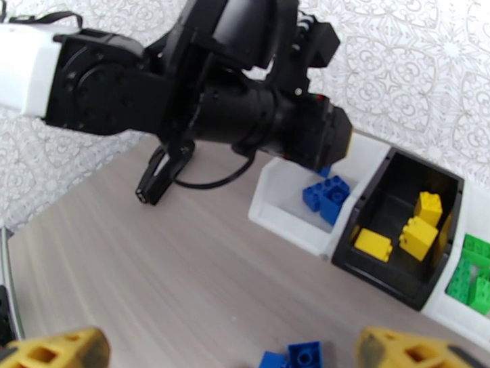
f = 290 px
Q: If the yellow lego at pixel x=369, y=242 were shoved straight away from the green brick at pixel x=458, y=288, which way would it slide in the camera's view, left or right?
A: left
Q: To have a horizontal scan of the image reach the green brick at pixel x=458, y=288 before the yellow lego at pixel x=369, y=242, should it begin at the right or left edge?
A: right
